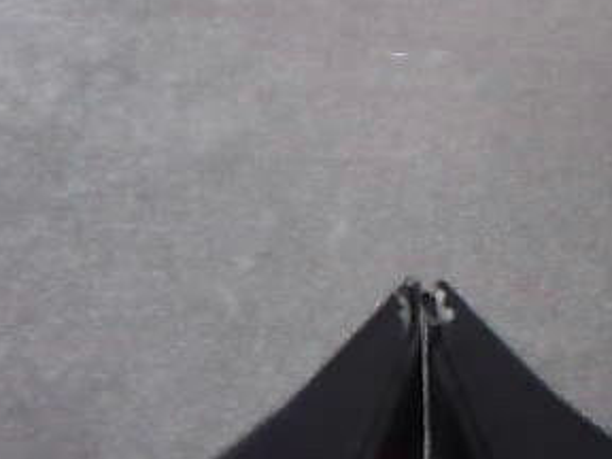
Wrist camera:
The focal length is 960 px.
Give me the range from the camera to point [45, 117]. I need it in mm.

392

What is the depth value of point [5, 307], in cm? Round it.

31

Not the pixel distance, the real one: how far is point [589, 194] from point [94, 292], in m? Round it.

0.16

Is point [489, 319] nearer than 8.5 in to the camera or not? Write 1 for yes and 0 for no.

0

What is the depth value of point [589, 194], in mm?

314

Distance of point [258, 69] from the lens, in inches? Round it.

16

